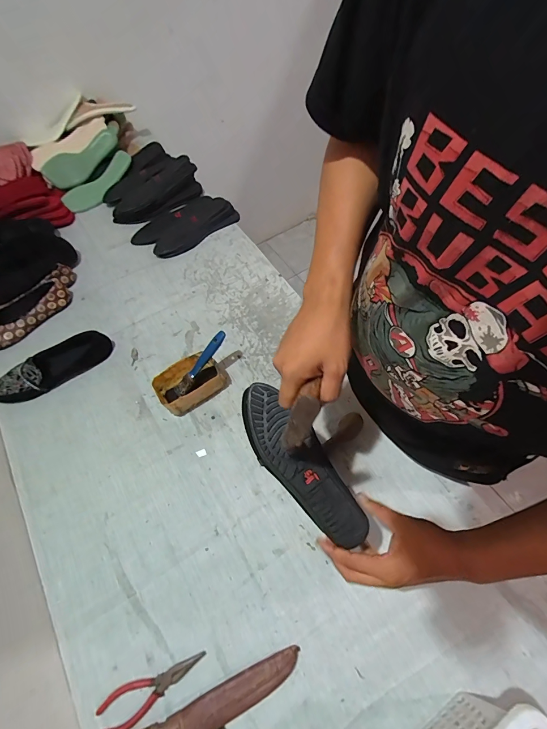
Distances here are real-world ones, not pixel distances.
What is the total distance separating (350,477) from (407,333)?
36.2 cm

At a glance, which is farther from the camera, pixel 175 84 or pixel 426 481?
pixel 175 84

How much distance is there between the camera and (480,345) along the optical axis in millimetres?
261

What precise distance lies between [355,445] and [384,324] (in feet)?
1.120

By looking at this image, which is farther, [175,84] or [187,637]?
[175,84]

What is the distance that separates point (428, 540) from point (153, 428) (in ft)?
1.663

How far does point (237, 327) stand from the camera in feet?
2.511

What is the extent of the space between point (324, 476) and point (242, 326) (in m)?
0.425

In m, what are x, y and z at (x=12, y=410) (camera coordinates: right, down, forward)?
(-0.546, 0.095, 0.696)

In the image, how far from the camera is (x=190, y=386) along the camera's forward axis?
671 mm

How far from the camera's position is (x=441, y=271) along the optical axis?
24.5 centimetres

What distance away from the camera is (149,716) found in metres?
0.466

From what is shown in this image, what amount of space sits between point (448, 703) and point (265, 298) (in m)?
0.759

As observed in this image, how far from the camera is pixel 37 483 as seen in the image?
24.38 inches

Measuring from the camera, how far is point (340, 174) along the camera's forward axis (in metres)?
0.383

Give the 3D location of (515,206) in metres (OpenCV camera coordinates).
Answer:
(0.134, -0.088, 0.185)

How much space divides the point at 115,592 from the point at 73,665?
0.099m

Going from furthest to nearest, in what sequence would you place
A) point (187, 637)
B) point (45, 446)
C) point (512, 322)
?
point (45, 446)
point (187, 637)
point (512, 322)

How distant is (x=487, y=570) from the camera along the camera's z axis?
0.369 metres

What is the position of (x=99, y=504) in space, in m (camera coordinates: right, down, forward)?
(-0.315, 0.254, 0.602)

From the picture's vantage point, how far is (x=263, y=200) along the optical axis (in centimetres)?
184.6

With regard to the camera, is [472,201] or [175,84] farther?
[175,84]

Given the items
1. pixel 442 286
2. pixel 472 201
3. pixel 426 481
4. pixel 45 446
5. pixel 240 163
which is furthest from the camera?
pixel 240 163
